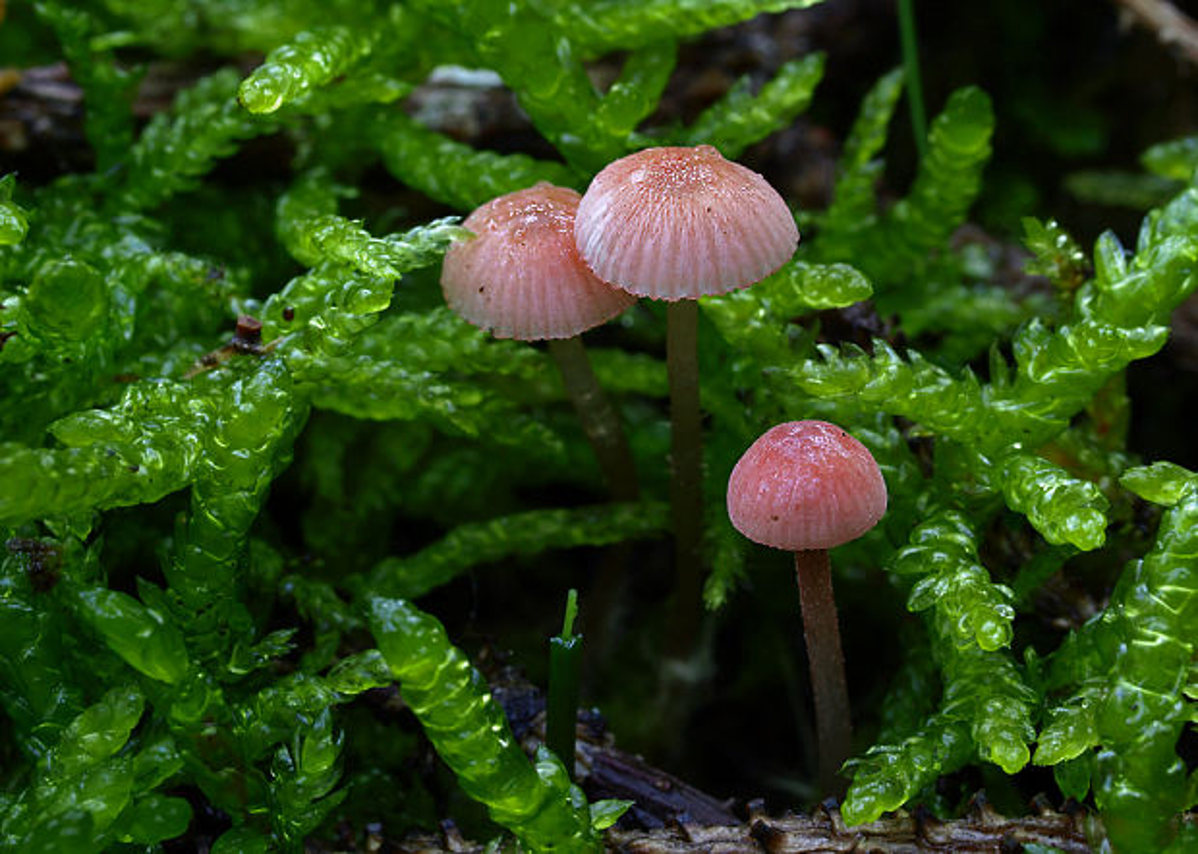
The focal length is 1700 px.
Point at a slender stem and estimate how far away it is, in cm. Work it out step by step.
Location: (684, 474)
Opposite edges: (684, 300), (688, 655)
Span in pixels = sqrt((688 - 684)**2 + (655 - 300)**2) = 355 px
Real span ~ 1.8 cm
Depth = focal length * real span / span in pixels = 1700 * 1.8 / 355 = 8.6 cm
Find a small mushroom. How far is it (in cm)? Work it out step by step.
Location: (679, 265)
Opposite edges: (683, 149), (686, 655)
Span in pixels = sqrt((686 - 683)**2 + (655 - 149)**2) = 506 px
Real span ~ 2.1 cm
Depth = focal length * real span / span in pixels = 1700 * 2.1 / 506 = 7.1 cm
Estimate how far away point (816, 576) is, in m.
0.071
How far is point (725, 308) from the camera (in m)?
0.083
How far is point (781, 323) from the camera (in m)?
0.084
